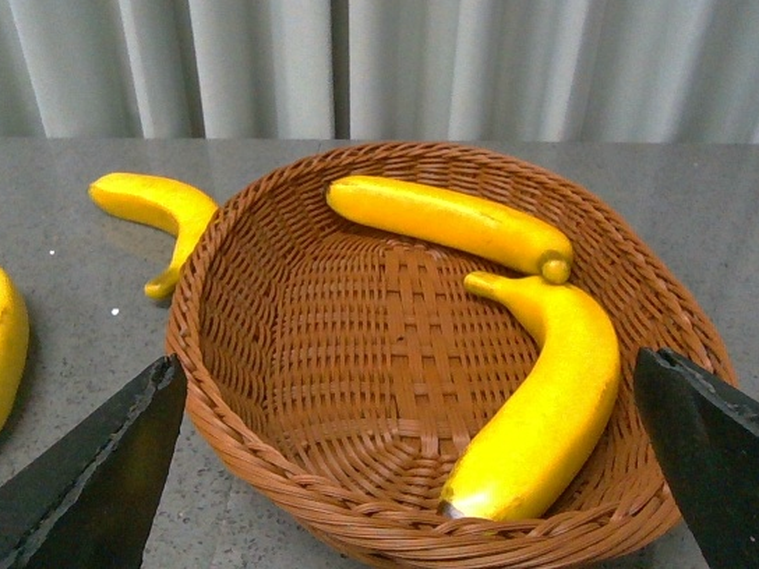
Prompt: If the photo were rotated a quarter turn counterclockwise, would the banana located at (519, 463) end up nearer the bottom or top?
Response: Top.

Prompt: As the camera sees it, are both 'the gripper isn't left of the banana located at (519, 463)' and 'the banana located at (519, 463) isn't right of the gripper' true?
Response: No.

